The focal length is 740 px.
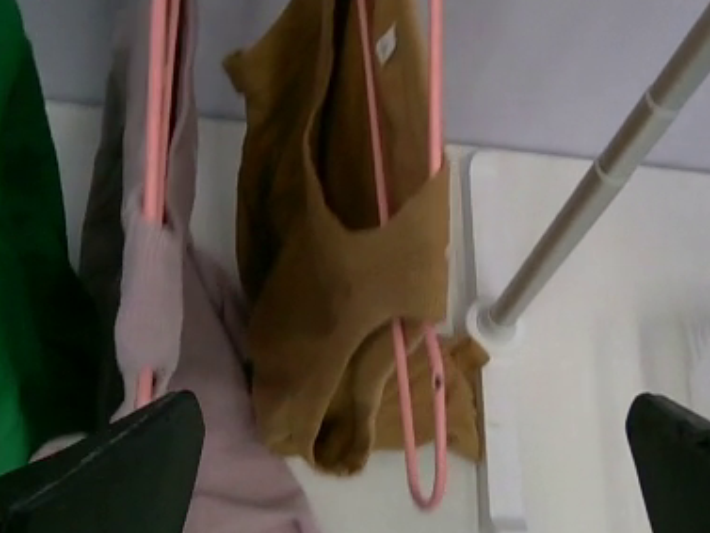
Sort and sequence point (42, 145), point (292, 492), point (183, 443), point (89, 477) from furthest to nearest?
point (292, 492) > point (42, 145) > point (183, 443) > point (89, 477)

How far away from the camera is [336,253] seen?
360mm

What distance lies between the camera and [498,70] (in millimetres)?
654

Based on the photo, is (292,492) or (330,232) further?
(292,492)

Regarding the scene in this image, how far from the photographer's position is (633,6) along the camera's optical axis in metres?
0.588

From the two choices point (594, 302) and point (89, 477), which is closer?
point (89, 477)

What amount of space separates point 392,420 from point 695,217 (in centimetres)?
42.2

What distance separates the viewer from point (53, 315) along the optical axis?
1.544 ft

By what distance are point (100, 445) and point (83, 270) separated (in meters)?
0.509

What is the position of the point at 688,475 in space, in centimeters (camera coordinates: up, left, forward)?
(-3.4, -5.4, 11.2)

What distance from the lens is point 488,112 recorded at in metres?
0.704

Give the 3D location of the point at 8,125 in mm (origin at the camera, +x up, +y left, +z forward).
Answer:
(73, 181, 409)

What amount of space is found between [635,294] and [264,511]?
0.412 meters

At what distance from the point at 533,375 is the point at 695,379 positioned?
0.160m

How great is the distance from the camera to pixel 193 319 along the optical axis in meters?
0.577

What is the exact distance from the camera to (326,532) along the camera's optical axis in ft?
1.787

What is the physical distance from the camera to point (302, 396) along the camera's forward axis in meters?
0.400

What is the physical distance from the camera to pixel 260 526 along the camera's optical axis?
51.8 centimetres

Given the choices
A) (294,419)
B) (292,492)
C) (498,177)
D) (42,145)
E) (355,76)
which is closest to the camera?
(355,76)

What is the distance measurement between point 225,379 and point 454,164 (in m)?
0.322

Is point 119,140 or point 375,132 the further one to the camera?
point 119,140

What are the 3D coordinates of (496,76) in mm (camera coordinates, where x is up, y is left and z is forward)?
(170, -128, 662)

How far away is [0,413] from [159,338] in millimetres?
122
